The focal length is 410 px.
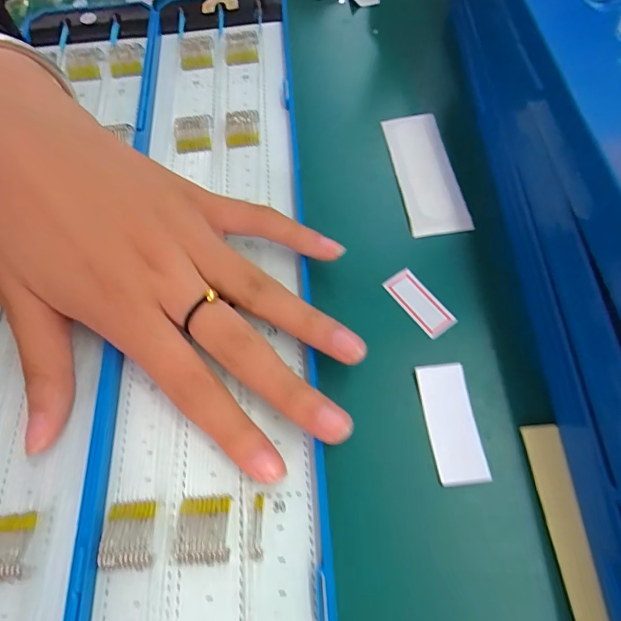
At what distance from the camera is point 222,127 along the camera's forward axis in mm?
239

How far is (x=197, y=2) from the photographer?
0.947 ft

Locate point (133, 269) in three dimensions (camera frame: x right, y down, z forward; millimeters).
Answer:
(-72, -17, 168)

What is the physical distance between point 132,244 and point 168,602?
13.3cm

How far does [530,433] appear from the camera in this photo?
0.534 feet

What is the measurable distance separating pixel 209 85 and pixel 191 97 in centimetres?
1.5

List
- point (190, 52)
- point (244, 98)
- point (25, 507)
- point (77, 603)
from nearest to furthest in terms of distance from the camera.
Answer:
point (77, 603), point (25, 507), point (244, 98), point (190, 52)

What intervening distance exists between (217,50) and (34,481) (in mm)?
268

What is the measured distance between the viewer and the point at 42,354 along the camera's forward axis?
0.537 feet

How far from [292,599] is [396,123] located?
238 mm

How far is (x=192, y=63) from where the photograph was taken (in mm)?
271

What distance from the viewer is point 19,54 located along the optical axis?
0.172 meters

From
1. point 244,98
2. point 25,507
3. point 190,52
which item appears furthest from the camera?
point 190,52

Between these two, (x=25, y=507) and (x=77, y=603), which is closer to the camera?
(x=77, y=603)

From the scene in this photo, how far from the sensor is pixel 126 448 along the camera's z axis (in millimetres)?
167

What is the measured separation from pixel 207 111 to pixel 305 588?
0.244 meters

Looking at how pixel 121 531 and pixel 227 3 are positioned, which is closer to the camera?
pixel 121 531

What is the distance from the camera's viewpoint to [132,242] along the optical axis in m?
0.170

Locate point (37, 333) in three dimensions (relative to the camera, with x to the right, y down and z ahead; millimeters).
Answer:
(-108, 9, 164)

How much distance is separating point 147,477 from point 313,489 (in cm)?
6.5

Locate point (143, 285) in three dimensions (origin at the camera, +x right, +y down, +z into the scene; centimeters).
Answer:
(-6.8, -1.0, 16.8)

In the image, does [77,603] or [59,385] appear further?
[59,385]

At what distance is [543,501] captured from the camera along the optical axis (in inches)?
6.05
